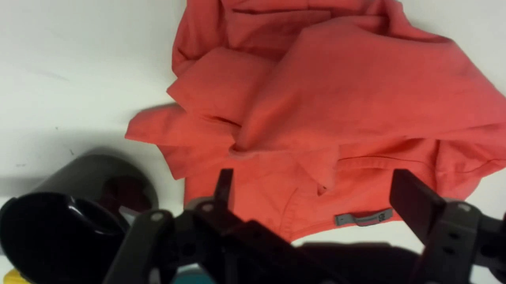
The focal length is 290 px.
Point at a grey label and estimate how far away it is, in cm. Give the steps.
Position in the image: (363, 220)
Edge pixels: (335, 222), (392, 215)
Apparent span = √((392 − 335)² + (222 − 215)²) = 57 px
Physical span ≈ 6.7 cm
Distance = focal length × physical span ÷ apparent span = 290 × 6.7 ÷ 57 = 34.1 cm
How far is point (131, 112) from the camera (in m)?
0.29
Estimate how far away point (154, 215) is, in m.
0.11
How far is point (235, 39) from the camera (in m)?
0.25
